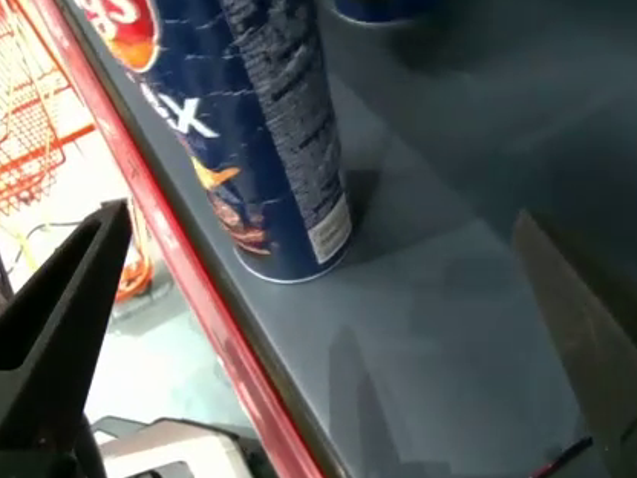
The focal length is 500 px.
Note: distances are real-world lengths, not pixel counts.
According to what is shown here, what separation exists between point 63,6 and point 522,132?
0.371m

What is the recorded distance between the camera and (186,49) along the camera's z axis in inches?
5.23

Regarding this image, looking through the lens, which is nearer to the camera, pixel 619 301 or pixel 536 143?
pixel 619 301

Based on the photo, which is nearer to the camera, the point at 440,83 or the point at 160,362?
the point at 440,83

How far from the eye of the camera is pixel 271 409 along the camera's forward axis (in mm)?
233

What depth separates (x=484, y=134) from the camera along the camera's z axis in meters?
0.296

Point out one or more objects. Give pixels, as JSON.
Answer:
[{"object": "orange cart", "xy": [3, 114]}]

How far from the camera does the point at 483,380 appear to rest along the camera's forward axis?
230 mm

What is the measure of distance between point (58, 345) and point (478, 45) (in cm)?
31.7

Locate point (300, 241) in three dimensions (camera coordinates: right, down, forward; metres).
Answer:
(-0.008, 0.001, 0.224)

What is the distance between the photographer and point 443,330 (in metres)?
0.243

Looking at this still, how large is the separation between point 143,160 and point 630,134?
0.282 metres

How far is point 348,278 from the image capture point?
26.1cm

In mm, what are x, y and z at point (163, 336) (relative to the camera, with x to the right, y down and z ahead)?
(-371, 231, 1177)

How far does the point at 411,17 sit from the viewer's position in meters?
0.341

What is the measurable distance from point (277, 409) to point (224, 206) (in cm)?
9.8

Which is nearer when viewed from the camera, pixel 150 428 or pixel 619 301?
pixel 619 301

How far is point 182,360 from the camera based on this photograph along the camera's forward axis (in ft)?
3.763
